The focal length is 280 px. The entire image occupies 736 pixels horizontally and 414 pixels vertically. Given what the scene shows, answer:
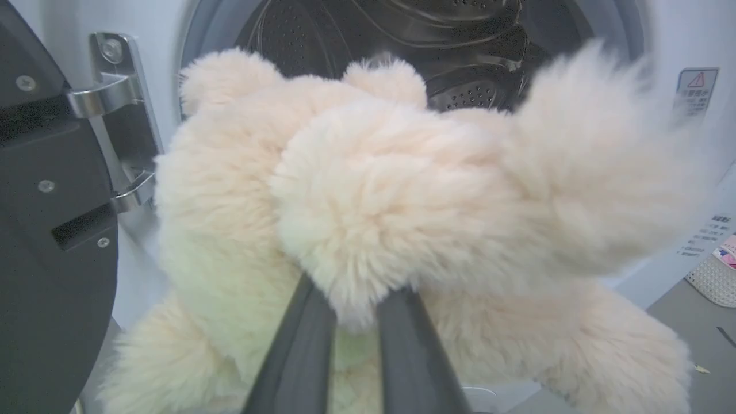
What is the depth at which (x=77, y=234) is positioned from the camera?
180 millimetres

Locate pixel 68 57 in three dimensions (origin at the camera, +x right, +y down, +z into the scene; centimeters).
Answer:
(-18.6, -9.0, 16.7)

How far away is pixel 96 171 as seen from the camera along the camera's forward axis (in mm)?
176

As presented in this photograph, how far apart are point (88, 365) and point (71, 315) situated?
6.2 centimetres

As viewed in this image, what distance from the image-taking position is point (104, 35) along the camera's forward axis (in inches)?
6.60

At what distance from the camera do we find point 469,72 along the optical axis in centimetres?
53.4

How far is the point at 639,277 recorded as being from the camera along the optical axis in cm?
25.6

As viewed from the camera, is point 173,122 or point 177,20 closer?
point 177,20

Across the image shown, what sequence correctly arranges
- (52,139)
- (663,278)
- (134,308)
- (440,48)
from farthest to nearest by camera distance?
(440,48), (134,308), (663,278), (52,139)

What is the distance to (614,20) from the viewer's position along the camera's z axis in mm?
153

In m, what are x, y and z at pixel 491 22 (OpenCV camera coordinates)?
(0.230, -0.316, 0.489)

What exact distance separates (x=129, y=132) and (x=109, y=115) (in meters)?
0.02

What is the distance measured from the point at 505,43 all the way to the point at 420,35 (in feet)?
0.53

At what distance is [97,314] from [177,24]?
220 mm

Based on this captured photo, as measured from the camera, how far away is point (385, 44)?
20.11 inches

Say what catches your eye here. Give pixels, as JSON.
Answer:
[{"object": "plush laundry", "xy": [368, 201]}]

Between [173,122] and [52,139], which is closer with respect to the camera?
[52,139]

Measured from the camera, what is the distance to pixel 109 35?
0.17 meters
